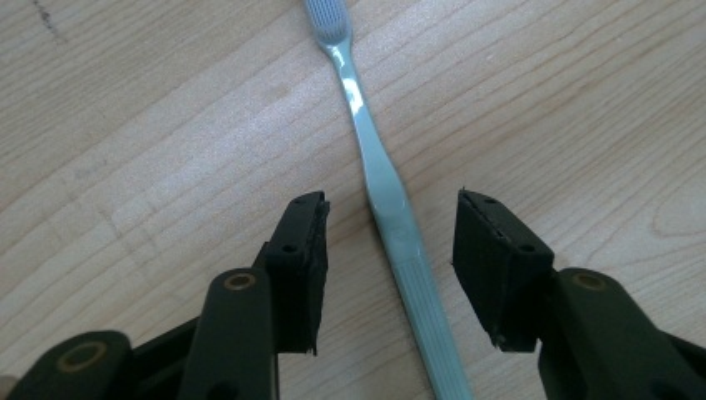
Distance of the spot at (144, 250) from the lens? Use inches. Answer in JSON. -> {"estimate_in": 5.1}
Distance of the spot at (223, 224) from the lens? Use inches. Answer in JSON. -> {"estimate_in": 5.0}
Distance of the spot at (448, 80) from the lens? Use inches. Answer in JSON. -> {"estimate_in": 4.8}
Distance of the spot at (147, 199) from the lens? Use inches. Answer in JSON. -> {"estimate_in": 5.0}
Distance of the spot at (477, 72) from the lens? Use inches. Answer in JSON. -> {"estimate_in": 4.8}
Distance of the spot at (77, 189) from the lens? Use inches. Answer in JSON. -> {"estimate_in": 5.0}
